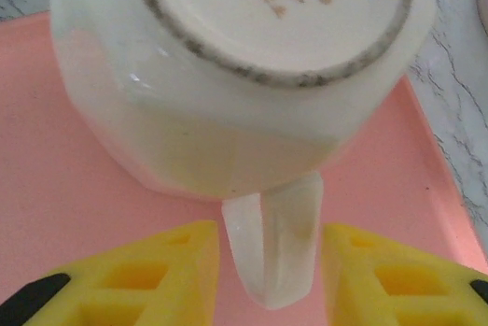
On which side, left or right, of the fingers is the pink tray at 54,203? Answer: Left
What depth would a depth sensor at the camera report for the pink tray? Answer: 13.8 cm
Needed: the hand-frame displacement taking the fingertips to the handle at 271,225. Answer: 0.0 cm right, then 1.1 cm up, then 0.5 cm back
